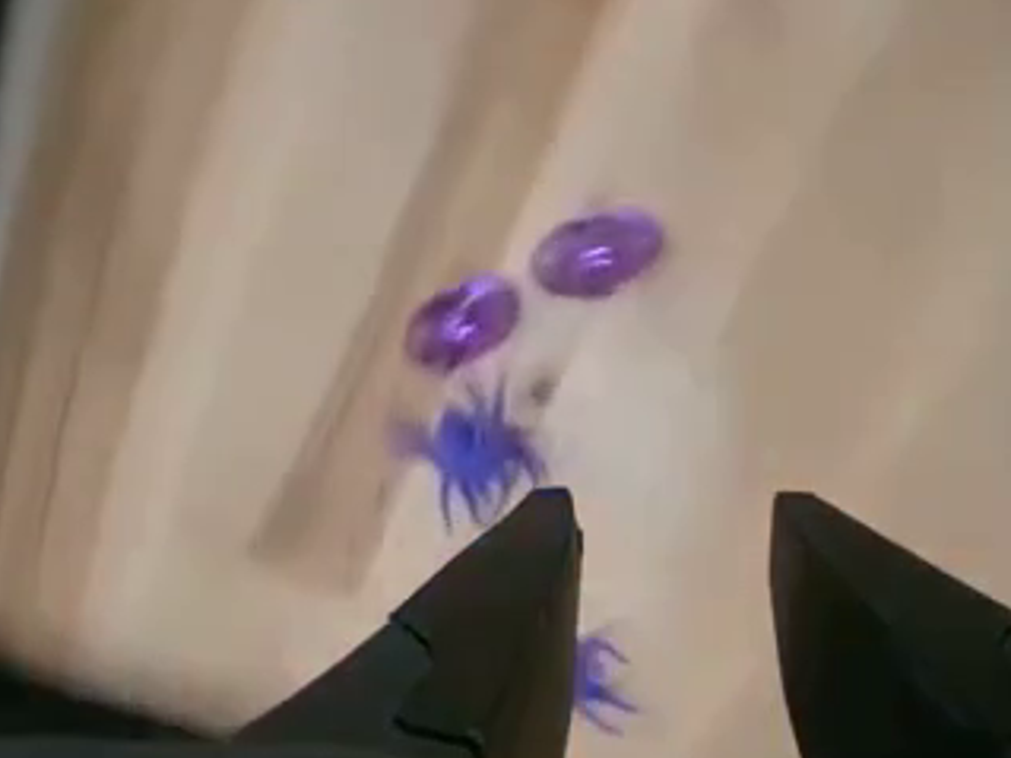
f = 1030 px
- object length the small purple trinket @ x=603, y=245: 24 millimetres
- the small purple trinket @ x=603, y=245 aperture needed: 14 millimetres
